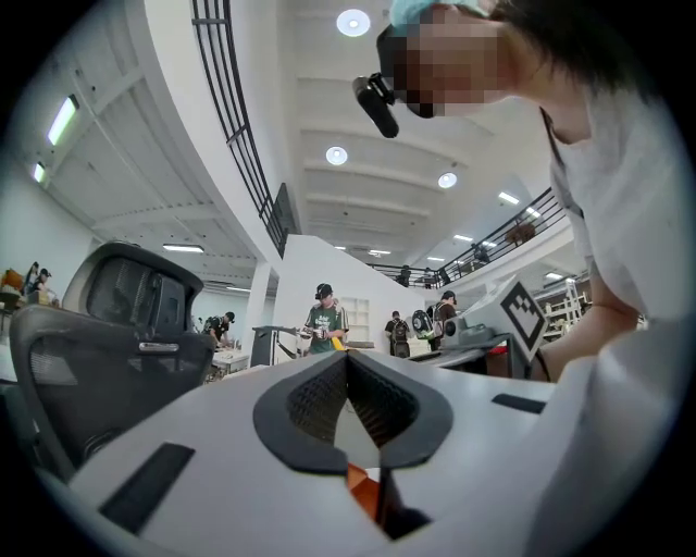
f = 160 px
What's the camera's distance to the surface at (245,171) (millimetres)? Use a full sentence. The surface at (245,171) has a depth from the camera of 2062 mm.
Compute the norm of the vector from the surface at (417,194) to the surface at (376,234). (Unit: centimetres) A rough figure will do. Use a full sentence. The distance separating the surface at (417,194) and the surface at (376,234) is roughly 214 cm.
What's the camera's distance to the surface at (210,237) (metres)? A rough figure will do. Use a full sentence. Looking through the camera, the surface at (210,237) is about 2.58 m away.
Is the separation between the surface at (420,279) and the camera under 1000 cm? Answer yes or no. Yes
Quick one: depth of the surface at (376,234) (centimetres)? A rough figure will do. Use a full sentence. From the viewpoint of this photo, the surface at (376,234) is 630 cm away.
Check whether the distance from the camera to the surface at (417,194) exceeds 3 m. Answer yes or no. Yes
